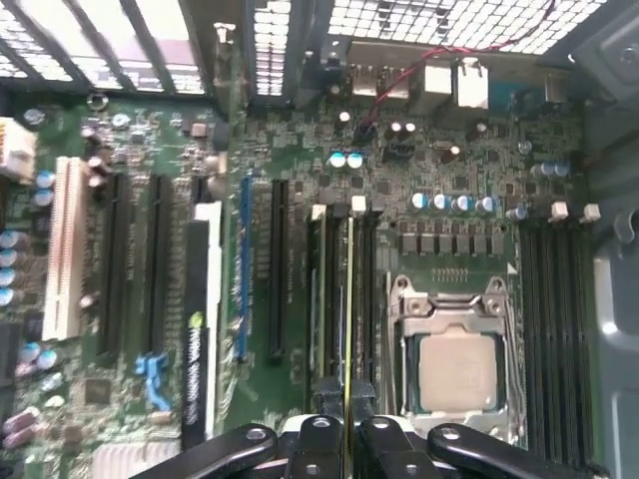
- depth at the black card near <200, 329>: 134 millimeters
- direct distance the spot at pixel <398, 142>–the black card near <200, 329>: 149 millimeters
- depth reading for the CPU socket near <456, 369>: 210 millimeters
